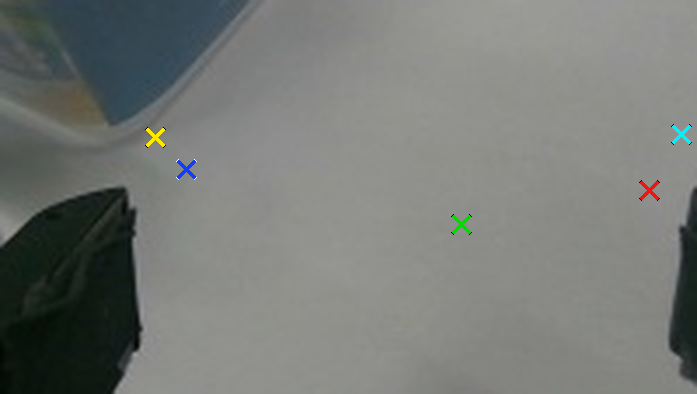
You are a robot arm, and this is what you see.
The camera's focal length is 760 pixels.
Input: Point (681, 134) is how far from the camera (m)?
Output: 0.177 m
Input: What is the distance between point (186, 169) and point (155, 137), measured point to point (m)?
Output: 0.015 m
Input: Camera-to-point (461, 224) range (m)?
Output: 0.171 m
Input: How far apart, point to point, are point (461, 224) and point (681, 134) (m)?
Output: 0.056 m
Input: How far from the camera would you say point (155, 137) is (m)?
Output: 0.197 m
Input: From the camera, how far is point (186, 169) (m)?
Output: 0.190 m
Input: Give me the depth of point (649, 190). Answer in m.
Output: 0.170 m
